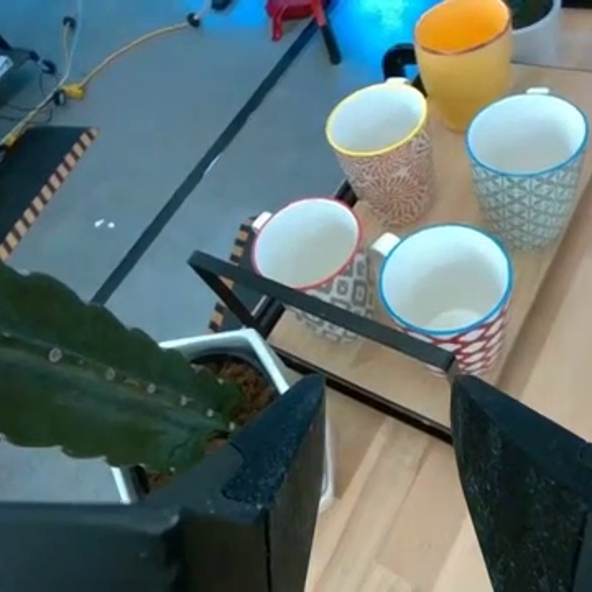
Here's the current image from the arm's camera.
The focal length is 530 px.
Which is more near to the fingers, the red-patterned mug seen at [448, 273] or the grey-patterned mug seen at [527, 132]?
Answer:
red-patterned mug
